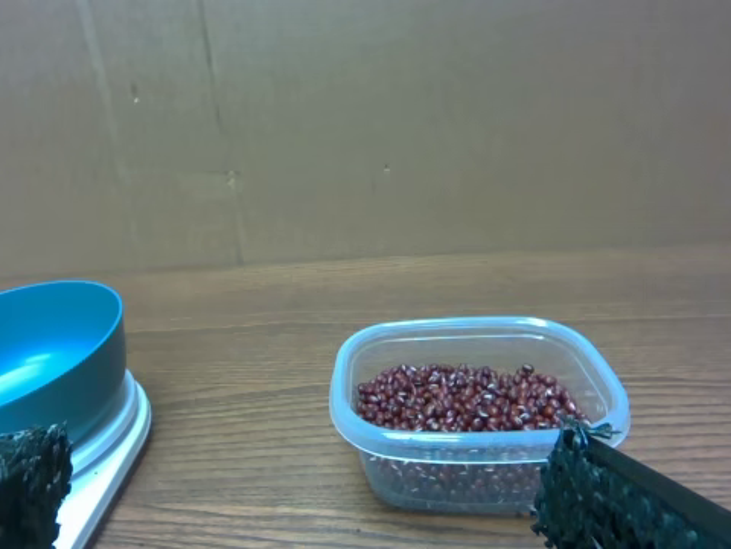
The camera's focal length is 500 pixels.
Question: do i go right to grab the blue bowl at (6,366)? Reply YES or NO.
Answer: NO

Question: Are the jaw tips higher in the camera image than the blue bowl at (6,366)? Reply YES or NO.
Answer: NO

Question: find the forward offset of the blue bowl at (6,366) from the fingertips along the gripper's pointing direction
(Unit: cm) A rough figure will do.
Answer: approximately 25 cm

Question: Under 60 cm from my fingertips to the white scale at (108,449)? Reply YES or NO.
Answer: YES

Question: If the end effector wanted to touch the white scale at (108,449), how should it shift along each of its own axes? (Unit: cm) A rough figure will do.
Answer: 14 cm left; 17 cm down; 18 cm forward

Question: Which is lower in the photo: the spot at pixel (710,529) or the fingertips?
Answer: the spot at pixel (710,529)

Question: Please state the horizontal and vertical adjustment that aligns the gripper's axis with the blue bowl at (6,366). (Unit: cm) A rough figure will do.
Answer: 24 cm left; 16 cm down

